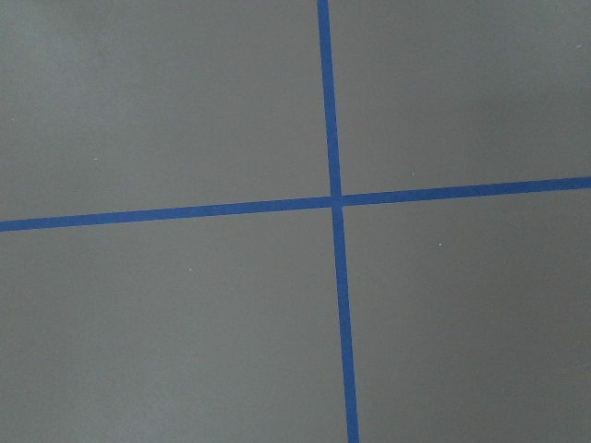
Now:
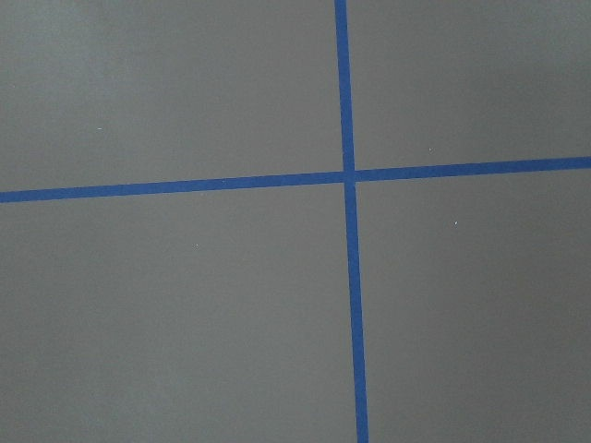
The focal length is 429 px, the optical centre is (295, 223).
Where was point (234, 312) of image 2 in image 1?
[226, 336]
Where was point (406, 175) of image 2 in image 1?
[392, 199]
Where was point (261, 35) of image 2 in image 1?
[250, 66]
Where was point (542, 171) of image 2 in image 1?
[526, 193]
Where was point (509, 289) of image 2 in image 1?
[496, 310]
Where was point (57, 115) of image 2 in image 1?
[55, 146]
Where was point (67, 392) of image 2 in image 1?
[64, 417]
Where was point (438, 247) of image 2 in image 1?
[425, 269]
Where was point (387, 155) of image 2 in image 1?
[373, 180]
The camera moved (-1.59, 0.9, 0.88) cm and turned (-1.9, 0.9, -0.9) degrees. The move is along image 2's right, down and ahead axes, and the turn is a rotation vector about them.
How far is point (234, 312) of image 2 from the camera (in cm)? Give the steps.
Same point in image 1: (226, 336)
Lens distortion: small
With the camera's turn undone = (226, 336) rotated by (1.9, -0.9, 0.9) degrees = (218, 320)
Parallax in x = 218 - 234 = -16 px
Pixels from centre = 218 - 295 = -77 px
Depth = (focal length × move right - pixels from centre × move ahead) / parallax = (429 × (-1.59) - (-77) × 0.88) / (-16) = (-682.11 - (-67.76)) / (-16) = -614.35 / (-16) = 38.4 cm
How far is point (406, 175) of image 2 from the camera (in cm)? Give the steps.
Same point in image 1: (392, 199)
Lens distortion: small
With the camera's turn undone = (392, 199) rotated by (1.9, -0.9, 0.9) degrees = (386, 186)
Parallax in x = 386 - 406 = -20 px
Pixels from centre = 386 - 295 = 91 px
Depth = (focal length × move right - pixels from centre × move ahead) / parallax = (429 × (-1.59) - 91 × 0.88) / (-20) = (-682.11 - 80.08) / (-20) = -762.19 / (-20) = 38.1 cm
